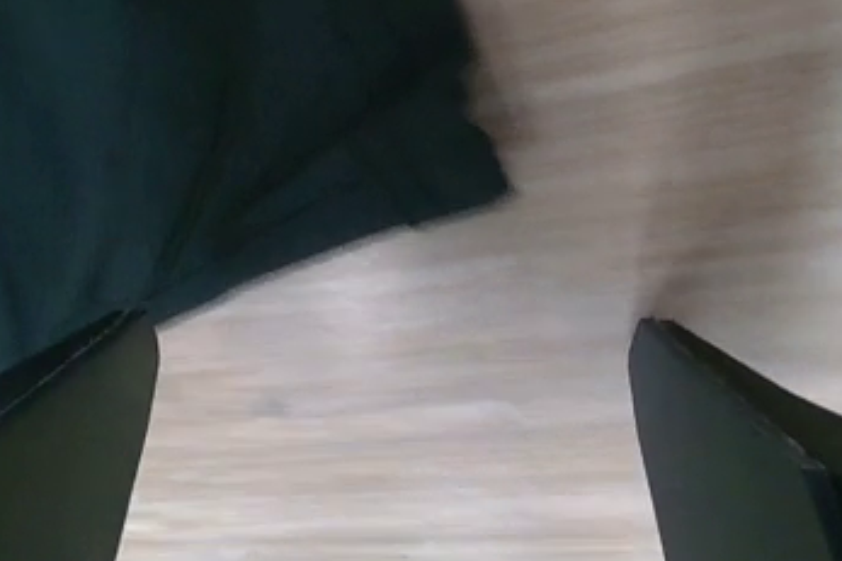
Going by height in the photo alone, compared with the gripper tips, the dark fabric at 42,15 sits higher.
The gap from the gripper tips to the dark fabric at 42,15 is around 7.3 cm.
